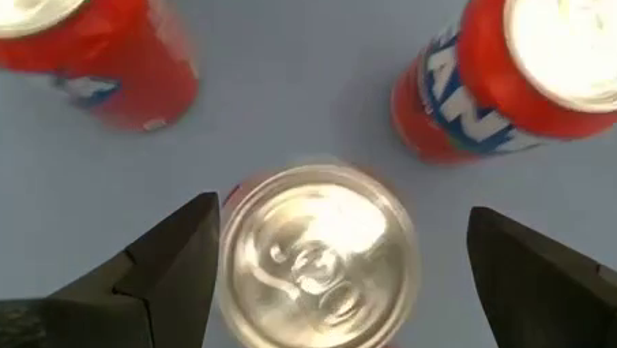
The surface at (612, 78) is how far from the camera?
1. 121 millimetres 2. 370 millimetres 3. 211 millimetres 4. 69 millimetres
1. 121 millimetres
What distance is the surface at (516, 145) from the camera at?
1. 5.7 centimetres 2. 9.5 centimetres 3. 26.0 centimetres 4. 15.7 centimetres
4. 15.7 centimetres
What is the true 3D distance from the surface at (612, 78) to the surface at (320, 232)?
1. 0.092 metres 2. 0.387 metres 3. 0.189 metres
1. 0.092 metres
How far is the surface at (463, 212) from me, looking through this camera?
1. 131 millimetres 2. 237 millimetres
2. 237 millimetres
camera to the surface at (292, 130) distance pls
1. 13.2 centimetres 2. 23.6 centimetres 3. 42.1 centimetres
2. 23.6 centimetres
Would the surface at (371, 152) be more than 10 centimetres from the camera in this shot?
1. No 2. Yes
2. Yes
